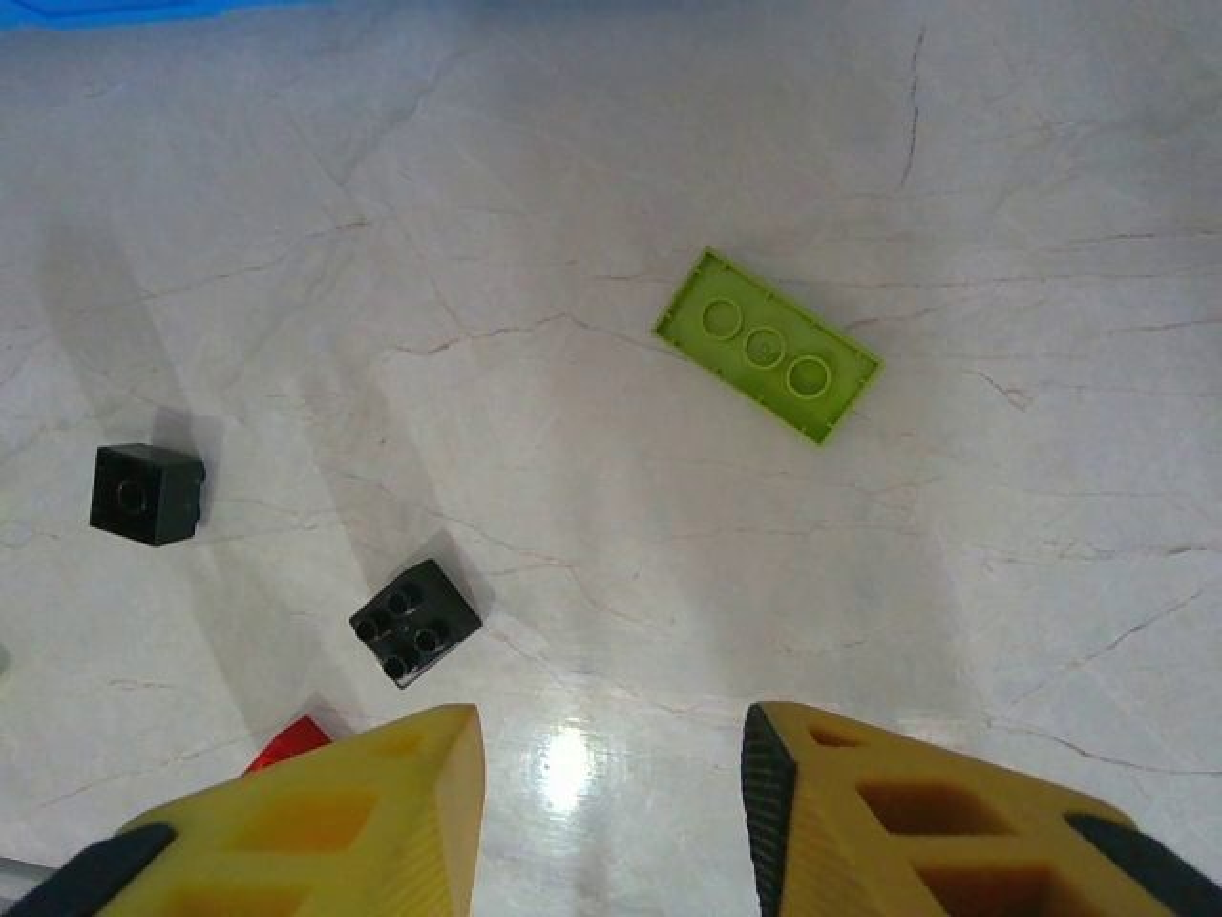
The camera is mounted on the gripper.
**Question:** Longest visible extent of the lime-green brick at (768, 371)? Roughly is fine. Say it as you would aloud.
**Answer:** six centimetres

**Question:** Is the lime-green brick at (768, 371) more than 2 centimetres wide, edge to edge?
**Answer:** yes

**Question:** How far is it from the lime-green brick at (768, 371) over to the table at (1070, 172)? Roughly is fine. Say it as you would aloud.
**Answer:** ten centimetres

